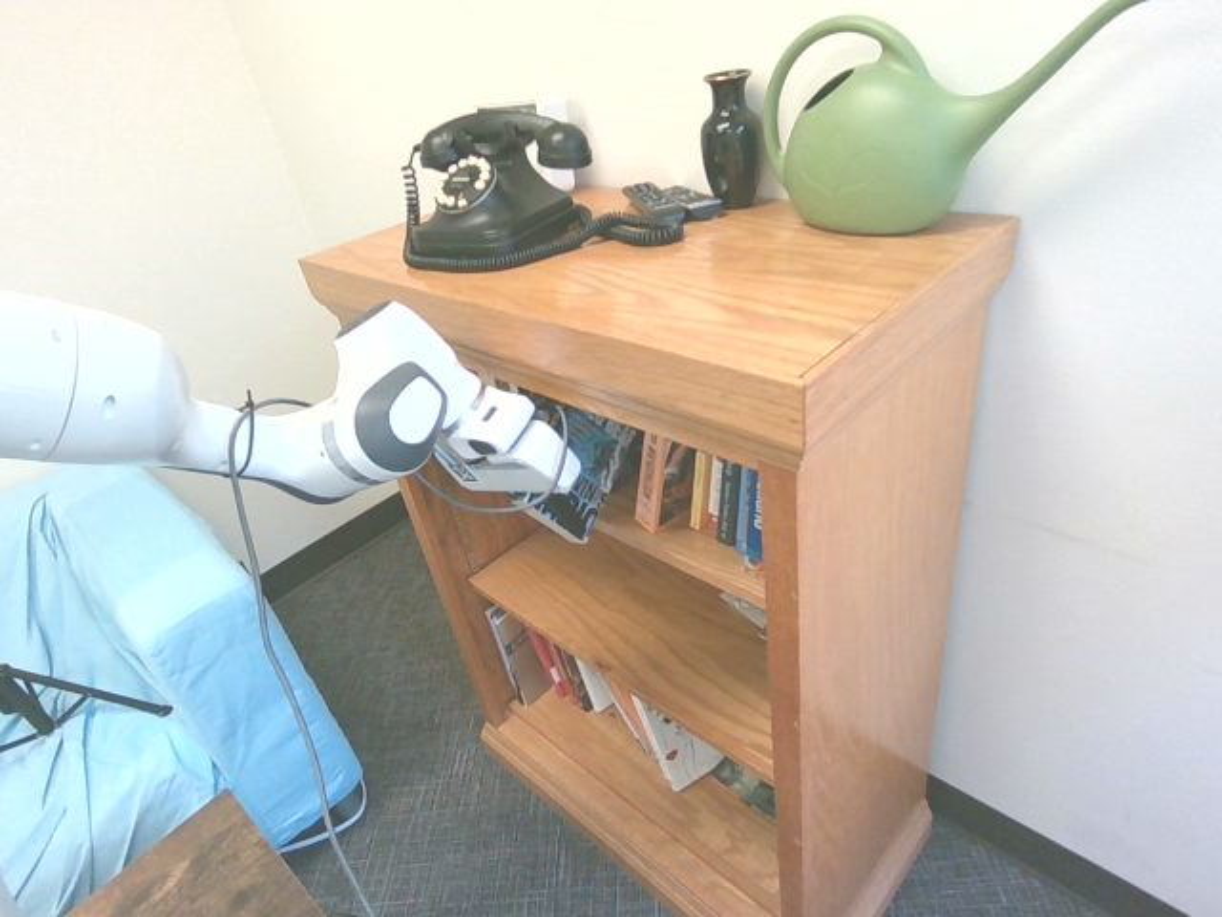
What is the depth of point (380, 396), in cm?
66.9
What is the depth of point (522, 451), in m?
0.750
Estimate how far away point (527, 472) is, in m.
0.786
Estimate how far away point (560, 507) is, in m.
0.861
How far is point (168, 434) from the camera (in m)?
0.544
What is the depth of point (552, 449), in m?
0.765
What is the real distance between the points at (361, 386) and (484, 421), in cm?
13.0
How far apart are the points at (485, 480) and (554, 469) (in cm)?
13.1
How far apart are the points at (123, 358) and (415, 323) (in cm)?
27.3
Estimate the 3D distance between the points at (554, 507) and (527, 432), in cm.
12.4
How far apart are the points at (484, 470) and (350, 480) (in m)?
0.174
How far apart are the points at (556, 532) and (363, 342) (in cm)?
32.5
